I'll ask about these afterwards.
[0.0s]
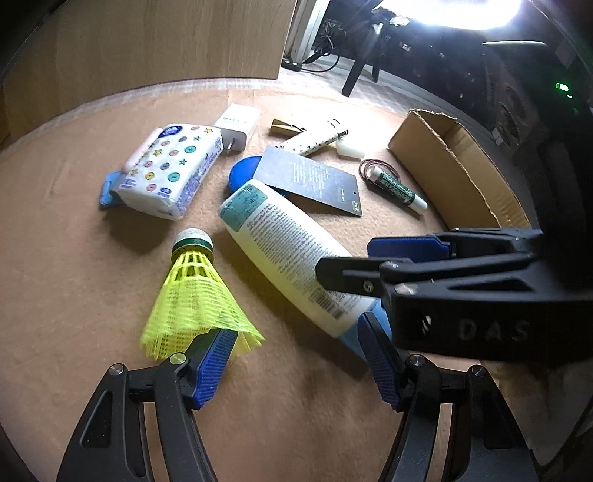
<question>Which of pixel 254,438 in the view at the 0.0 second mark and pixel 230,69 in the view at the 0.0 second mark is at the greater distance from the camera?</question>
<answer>Pixel 230,69 in the view at the 0.0 second mark</answer>
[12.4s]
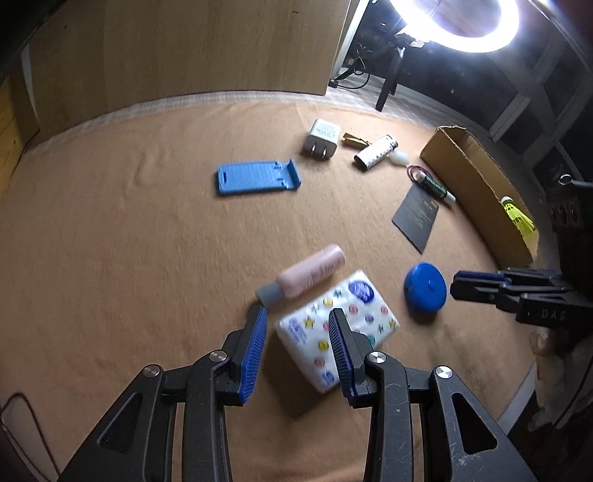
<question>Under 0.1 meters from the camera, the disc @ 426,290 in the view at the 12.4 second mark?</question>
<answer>No</answer>
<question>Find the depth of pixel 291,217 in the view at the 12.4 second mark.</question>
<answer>0.204 meters</answer>
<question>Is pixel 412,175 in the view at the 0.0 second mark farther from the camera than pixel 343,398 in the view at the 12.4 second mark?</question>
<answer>Yes</answer>
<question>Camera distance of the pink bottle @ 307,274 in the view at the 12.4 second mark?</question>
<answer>0.160 meters</answer>
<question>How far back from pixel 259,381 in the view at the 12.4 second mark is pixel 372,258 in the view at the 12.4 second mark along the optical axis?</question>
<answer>0.063 meters</answer>
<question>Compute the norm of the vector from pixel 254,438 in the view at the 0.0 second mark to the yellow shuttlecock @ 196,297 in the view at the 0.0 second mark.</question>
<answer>0.095 meters</answer>
